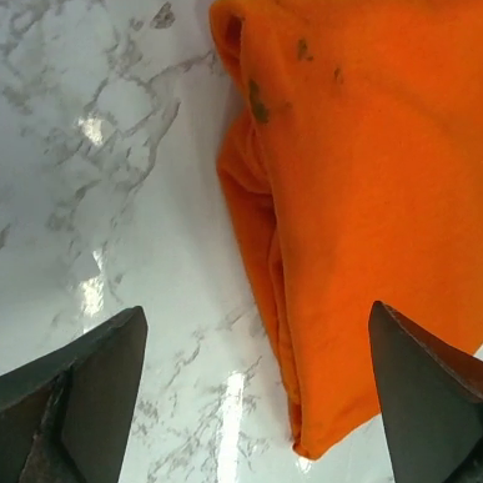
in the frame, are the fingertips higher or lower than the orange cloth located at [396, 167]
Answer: The fingertips are lower in the frame.
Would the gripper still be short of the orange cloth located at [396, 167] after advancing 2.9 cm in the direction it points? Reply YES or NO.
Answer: YES
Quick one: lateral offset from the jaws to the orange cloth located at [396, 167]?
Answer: 5.2 cm right, roughly.
